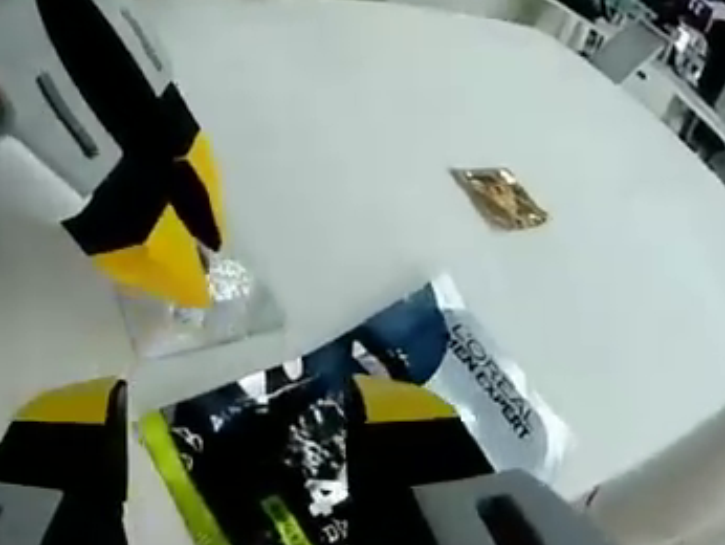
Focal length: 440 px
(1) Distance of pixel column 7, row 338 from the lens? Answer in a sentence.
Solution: It's roughly 0.13 m from the lens.
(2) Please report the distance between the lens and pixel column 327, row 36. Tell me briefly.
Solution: Depth: 0.42 m.
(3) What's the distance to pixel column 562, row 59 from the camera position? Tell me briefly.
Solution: About 0.78 m from the camera.
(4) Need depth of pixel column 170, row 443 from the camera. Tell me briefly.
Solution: 0.14 m, roughly.
